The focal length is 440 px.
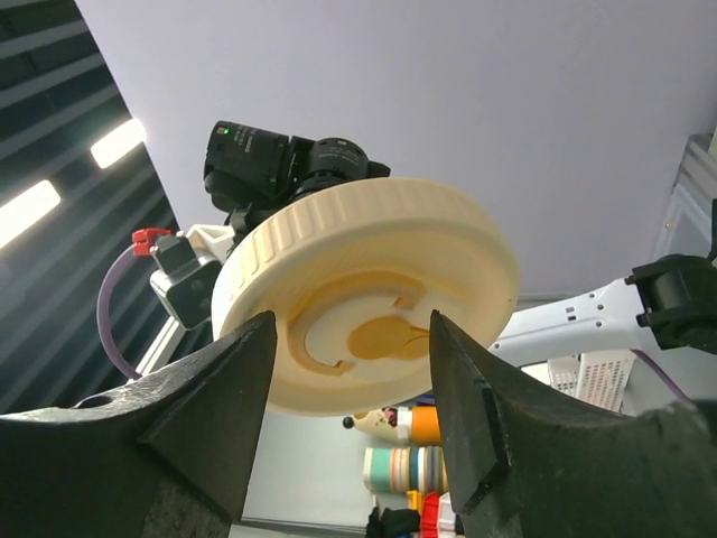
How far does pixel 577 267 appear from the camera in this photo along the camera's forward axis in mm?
785

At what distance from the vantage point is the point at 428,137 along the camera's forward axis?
2.210 ft

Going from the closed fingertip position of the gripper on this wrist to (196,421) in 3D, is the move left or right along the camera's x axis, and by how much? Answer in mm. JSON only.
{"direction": "left", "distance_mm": 26}

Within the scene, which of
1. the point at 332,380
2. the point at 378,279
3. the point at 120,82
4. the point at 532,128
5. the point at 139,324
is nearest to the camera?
the point at 378,279

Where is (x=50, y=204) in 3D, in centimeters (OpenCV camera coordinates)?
(-150.0, -29.4, 207.0)

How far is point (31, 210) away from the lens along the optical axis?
1.97 meters

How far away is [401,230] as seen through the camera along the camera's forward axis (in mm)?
128

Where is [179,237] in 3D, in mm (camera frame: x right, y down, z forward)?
(-121, -19, 285)

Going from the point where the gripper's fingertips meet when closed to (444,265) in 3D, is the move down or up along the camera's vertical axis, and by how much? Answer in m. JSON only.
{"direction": "up", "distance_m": 0.019}

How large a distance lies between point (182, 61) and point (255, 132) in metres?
0.44

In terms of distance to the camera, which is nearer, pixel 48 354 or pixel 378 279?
pixel 378 279

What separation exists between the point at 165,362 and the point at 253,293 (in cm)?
84.9

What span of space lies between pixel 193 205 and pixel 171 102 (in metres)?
0.20

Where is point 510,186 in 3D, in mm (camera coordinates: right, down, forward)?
(230, -128, 705)

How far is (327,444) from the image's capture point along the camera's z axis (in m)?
2.81

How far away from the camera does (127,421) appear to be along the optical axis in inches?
2.36

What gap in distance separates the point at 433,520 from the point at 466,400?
236.9 centimetres

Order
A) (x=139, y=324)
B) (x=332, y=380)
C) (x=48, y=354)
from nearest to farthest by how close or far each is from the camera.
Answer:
(x=332, y=380), (x=48, y=354), (x=139, y=324)

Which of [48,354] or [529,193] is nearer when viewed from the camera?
[529,193]

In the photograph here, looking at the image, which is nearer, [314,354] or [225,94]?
[314,354]

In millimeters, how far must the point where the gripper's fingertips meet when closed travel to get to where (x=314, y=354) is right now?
27

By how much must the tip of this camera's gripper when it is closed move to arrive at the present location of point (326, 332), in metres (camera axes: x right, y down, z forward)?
(-0.009, 0.005, 0.008)

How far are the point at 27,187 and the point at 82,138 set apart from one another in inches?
16.89

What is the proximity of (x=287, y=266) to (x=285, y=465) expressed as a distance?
9.834 feet

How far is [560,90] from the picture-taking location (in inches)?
23.65

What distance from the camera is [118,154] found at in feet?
8.22

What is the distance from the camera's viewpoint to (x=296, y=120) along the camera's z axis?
0.69 metres
